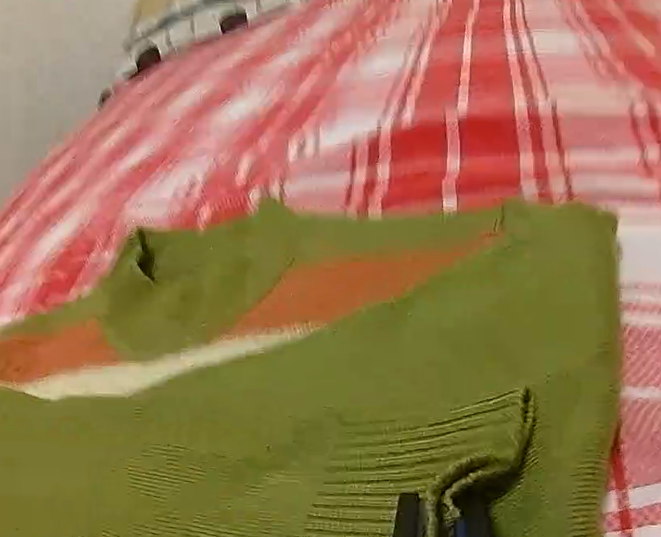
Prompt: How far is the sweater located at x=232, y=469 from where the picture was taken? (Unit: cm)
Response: Estimated at 16.6 centimetres.

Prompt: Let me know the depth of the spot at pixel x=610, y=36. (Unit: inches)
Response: Its depth is about 15.6 inches.

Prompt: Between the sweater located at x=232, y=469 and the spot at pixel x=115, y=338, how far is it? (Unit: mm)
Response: About 147 millimetres apart.

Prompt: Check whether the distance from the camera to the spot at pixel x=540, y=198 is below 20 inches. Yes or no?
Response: Yes.

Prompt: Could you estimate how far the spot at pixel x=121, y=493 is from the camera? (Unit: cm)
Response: Approximately 17.9 centimetres.

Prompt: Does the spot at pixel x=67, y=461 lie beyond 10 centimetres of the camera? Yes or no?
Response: Yes.

